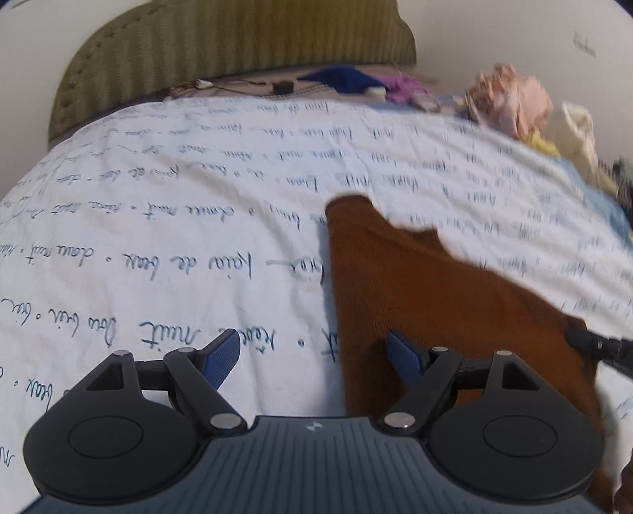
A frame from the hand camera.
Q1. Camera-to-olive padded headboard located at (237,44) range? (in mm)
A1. approx. 844 mm

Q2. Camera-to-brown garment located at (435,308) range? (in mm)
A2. approx. 199 mm

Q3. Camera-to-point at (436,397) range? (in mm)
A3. approx. 67 mm

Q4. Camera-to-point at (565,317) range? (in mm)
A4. approx. 197 mm

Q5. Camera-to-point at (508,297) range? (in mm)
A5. approx. 215 mm

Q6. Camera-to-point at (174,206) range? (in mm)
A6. approx. 279 mm

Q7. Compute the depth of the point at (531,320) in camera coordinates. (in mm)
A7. approx. 199 mm

